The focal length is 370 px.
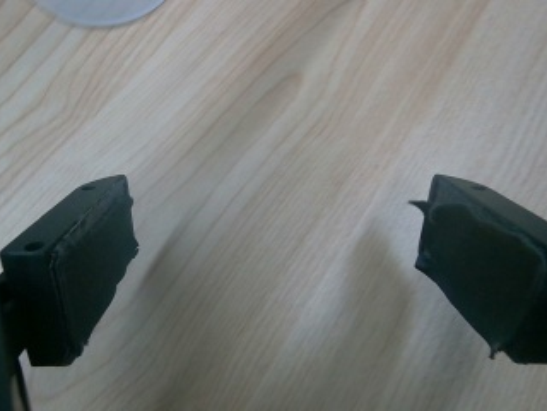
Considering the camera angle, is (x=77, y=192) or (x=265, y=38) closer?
(x=77, y=192)

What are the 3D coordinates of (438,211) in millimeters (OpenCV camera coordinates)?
(41, 1, 95)

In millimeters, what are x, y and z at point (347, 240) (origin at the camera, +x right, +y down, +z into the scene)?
(23, 11, 115)

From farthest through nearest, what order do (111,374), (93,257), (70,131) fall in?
(70,131)
(111,374)
(93,257)

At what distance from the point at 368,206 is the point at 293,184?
25 mm

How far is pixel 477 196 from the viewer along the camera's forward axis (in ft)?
0.276

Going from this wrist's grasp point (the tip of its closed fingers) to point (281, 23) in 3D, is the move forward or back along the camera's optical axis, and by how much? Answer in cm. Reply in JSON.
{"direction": "forward", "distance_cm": 2.8}

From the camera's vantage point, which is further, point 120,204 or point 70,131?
point 70,131

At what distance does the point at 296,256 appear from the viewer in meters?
0.113

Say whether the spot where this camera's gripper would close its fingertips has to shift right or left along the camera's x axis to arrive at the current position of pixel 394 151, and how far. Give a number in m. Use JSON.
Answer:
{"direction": "right", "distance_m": 0.036}

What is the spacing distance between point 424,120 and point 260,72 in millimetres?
60

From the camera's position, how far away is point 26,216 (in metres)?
0.109

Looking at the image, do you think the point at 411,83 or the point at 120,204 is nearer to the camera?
the point at 120,204

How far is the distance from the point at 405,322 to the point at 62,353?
8.8 centimetres

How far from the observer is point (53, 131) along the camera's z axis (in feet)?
0.388

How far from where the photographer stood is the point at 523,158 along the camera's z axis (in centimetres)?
12.9

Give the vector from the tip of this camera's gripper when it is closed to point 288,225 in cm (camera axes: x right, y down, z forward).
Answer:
(0.1, 0.4, 0.3)

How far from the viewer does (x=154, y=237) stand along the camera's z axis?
0.363 ft

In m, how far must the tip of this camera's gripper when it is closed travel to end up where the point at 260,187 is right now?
0.013

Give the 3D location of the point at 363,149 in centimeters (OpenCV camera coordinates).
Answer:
(3.0, -1.9, 12.6)

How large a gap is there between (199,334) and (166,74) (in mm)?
88

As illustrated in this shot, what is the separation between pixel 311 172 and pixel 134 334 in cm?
7.2

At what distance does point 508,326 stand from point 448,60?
0.342 feet

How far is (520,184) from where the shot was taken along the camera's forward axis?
0.126 m

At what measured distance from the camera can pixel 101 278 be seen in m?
0.079

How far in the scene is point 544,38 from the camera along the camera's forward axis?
0.147m

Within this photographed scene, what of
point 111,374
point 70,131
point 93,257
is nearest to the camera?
point 93,257
